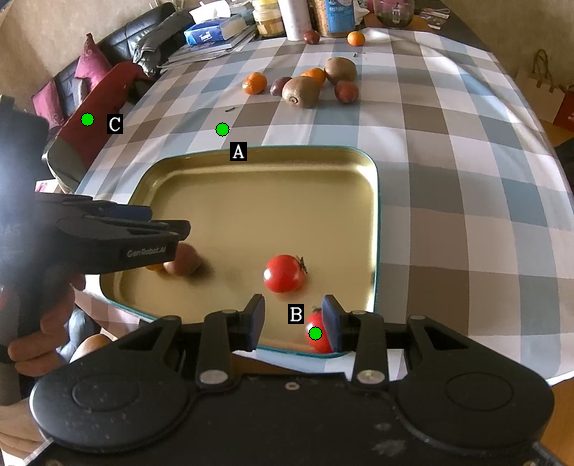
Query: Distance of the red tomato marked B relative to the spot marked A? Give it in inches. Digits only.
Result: 13.2
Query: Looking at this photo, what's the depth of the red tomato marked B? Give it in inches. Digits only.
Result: 7.9
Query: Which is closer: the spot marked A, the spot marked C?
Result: spot marked A
